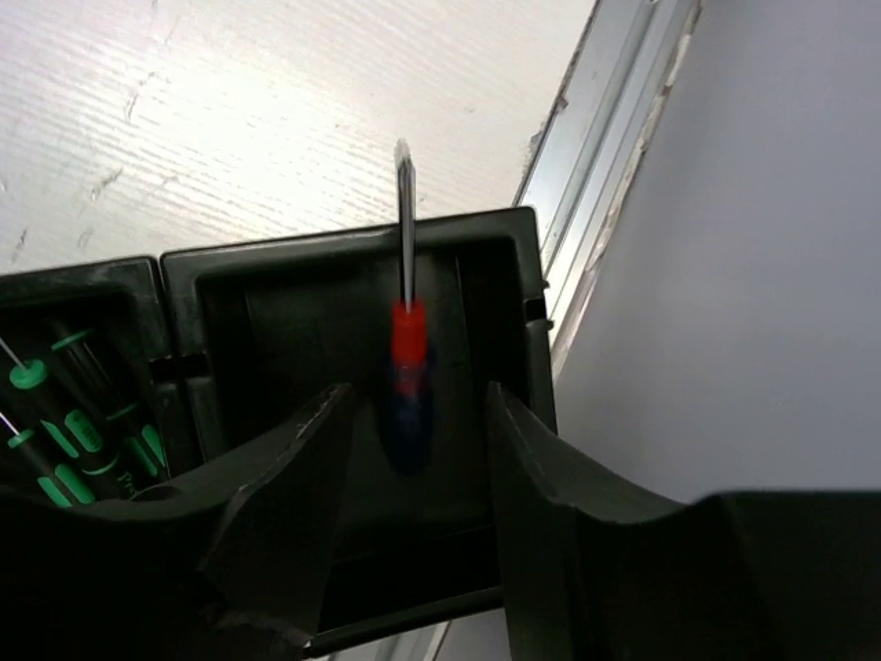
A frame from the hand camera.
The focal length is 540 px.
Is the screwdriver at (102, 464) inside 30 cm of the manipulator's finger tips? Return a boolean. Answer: True
